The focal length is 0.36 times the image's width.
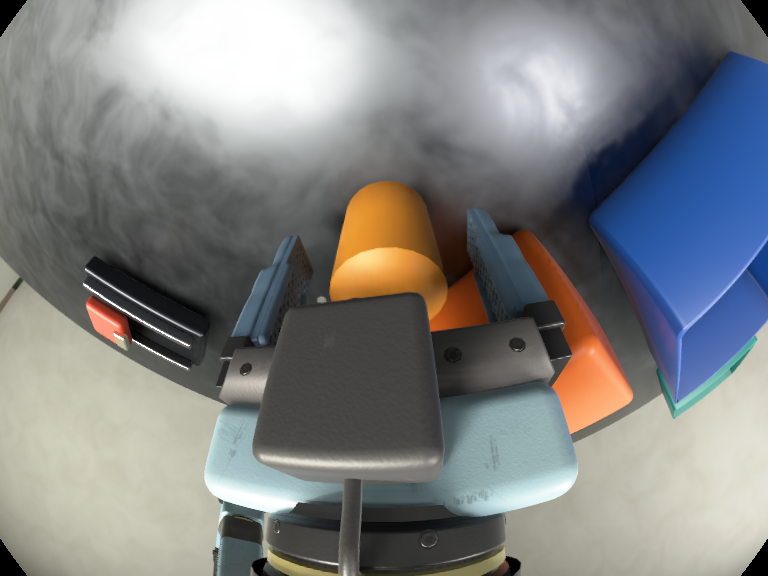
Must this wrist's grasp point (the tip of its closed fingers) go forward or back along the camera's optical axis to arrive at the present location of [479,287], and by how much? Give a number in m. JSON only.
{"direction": "back", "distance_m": 0.026}

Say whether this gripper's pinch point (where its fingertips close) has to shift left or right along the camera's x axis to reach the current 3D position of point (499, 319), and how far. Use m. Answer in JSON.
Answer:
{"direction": "right", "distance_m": 0.047}

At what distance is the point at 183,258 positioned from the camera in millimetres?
218

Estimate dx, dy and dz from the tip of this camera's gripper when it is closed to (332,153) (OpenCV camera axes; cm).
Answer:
(-3.4, -6.0, 0.7)

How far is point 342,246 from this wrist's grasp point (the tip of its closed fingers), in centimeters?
2.8

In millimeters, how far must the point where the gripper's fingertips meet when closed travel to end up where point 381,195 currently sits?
29

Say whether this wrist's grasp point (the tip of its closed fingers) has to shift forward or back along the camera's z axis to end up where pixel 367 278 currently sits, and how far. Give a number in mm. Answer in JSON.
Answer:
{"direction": "back", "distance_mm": 33}

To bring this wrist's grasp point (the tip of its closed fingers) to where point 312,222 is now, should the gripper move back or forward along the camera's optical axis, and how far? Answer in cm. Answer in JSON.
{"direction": "forward", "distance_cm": 4.3}

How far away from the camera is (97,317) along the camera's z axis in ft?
0.603

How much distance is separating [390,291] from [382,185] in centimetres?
8.1

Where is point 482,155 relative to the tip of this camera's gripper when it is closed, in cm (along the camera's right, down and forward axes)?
(6.5, -6.2, 0.6)

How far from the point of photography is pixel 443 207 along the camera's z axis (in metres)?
0.191

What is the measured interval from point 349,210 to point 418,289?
7.7cm

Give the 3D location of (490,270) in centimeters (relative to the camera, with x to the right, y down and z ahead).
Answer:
(4.3, -0.7, 10.5)

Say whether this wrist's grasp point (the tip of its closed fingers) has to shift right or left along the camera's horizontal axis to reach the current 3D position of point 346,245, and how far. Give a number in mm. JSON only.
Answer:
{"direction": "left", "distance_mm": 19}

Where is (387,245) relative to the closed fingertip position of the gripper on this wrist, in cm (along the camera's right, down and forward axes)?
(0.1, 0.8, -3.6)

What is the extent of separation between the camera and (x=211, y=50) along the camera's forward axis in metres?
0.104

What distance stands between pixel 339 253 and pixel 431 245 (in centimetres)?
4.7

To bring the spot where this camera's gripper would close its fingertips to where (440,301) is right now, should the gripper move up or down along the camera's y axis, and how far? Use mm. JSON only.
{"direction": "down", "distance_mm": 34}

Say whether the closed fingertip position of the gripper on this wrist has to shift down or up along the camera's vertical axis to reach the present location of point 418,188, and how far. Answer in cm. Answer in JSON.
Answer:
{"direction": "up", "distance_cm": 4.1}
